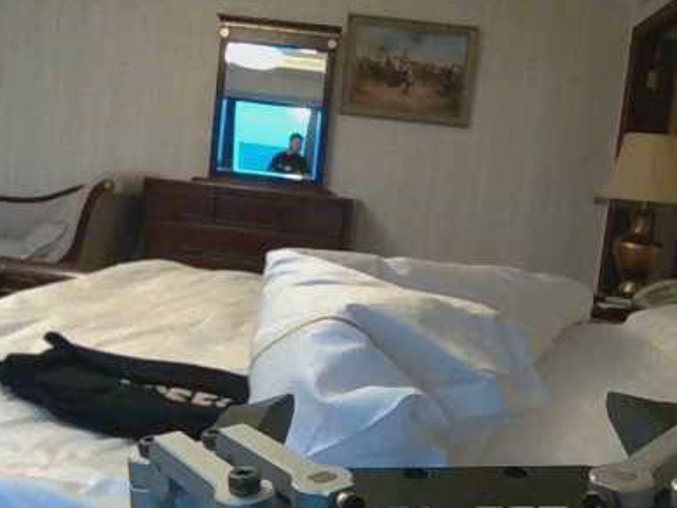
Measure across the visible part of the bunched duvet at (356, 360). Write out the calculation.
True size ~ 42.6 cm
Opposite edges: (252, 351), (542, 377)
Size in the image = sqrt((542 - 252)**2 + (377 - 351)**2) = 291 px
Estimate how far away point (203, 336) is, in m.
1.422
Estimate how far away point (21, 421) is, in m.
0.909
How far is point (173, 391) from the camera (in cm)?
103.8
